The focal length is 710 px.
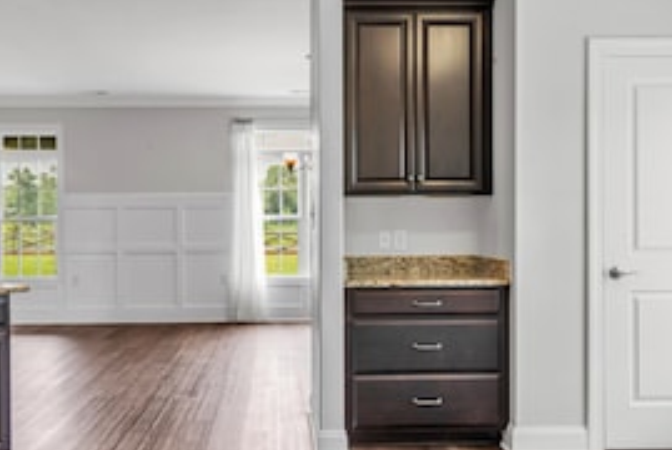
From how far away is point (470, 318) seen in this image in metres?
3.78

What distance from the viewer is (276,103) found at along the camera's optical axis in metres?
8.40

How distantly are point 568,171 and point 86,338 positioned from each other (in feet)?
17.5

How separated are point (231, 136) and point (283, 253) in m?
1.51

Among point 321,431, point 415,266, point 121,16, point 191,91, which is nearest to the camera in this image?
point 321,431

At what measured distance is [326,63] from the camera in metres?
3.60

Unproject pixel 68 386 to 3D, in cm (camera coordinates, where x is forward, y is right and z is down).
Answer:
(513, -197, 118)

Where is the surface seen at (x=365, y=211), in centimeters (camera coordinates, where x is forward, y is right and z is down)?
(421, 16, -8)

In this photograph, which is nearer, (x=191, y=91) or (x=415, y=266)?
(x=415, y=266)

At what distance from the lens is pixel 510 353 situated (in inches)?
148

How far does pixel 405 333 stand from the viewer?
3.78 meters

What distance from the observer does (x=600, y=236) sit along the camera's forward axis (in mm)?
3643

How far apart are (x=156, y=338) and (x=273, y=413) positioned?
10.3ft

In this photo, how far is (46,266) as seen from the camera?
8.13 metres

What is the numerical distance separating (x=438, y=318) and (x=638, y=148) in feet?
4.31

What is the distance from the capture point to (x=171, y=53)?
617 centimetres

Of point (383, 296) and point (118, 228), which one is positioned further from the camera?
point (118, 228)

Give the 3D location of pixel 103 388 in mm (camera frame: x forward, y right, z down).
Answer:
(5058, -1687, 1181)

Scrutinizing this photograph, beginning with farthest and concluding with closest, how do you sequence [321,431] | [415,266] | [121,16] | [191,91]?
[191,91], [121,16], [415,266], [321,431]

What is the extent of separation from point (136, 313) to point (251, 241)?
158 centimetres

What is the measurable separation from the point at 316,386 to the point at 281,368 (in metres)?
2.07

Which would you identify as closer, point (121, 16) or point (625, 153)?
point (625, 153)

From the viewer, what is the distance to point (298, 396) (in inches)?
192
